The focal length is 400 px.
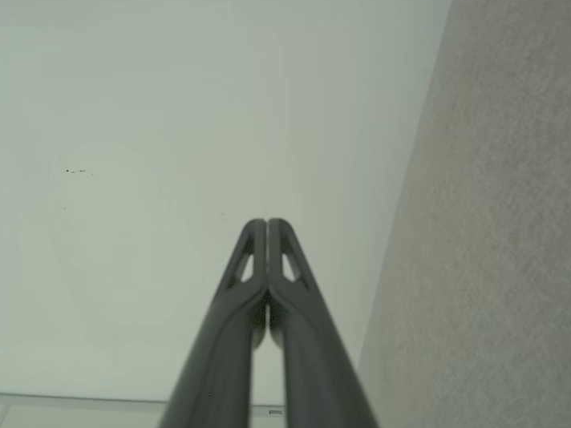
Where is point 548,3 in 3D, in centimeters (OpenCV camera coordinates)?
(13.3, -10.7, 19.9)

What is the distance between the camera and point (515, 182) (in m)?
0.225

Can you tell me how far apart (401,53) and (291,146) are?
0.684 feet

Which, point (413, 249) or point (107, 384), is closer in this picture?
point (413, 249)

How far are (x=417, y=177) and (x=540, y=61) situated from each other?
177 millimetres

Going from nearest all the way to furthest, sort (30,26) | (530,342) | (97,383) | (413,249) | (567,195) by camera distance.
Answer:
1. (567,195)
2. (530,342)
3. (413,249)
4. (30,26)
5. (97,383)

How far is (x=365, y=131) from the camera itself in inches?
24.42

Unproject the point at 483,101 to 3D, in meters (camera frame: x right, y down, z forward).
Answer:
(0.128, -0.074, 0.260)

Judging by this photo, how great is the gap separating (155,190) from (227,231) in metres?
0.151

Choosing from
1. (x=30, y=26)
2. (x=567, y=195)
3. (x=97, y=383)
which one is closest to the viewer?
(x=567, y=195)

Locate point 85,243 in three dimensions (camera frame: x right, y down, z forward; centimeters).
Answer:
(-38.8, 5.6, 73.7)

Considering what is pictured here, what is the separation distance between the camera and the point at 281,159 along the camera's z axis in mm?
648

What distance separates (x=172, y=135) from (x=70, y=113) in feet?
0.524

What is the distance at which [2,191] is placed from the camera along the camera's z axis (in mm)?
654

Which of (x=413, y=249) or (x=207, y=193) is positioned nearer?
(x=413, y=249)

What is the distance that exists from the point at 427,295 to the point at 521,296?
0.126 m

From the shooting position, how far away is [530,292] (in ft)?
0.700

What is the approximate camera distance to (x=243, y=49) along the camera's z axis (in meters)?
0.543

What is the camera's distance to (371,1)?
0.511 m

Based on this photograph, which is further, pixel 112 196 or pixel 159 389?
pixel 159 389

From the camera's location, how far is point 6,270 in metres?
0.742

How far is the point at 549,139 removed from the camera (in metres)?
0.198

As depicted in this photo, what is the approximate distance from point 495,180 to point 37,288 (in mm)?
855
